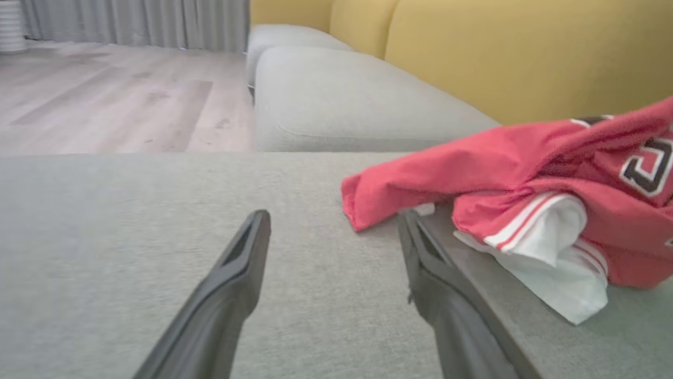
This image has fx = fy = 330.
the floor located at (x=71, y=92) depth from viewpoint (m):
1.695
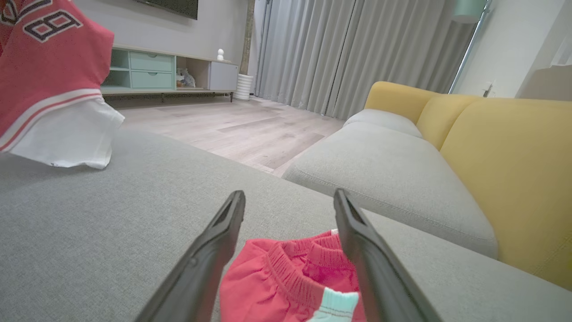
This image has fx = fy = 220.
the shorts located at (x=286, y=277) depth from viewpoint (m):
0.152
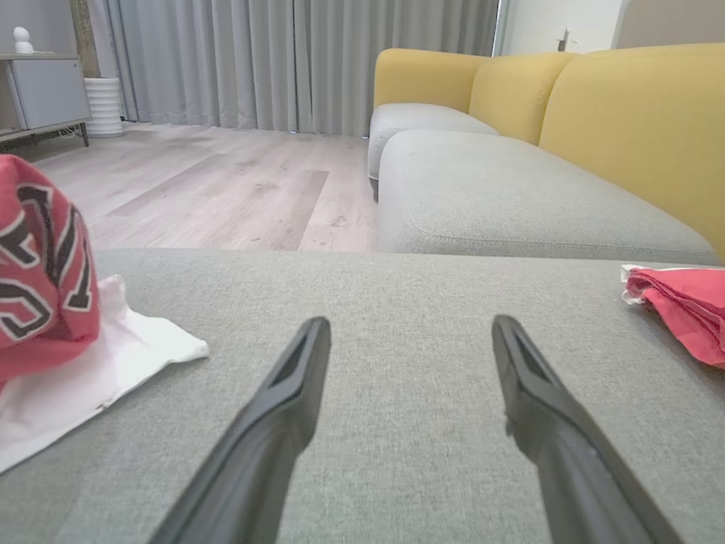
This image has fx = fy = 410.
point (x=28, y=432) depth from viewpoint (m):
0.216
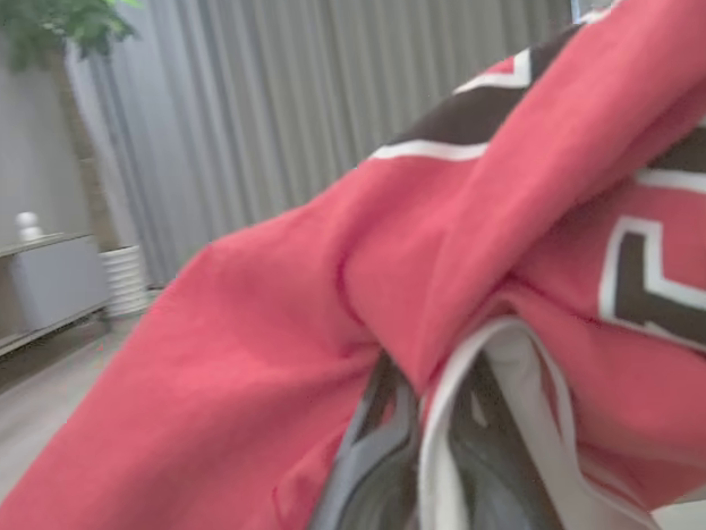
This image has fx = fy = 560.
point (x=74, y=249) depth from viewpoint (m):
2.646
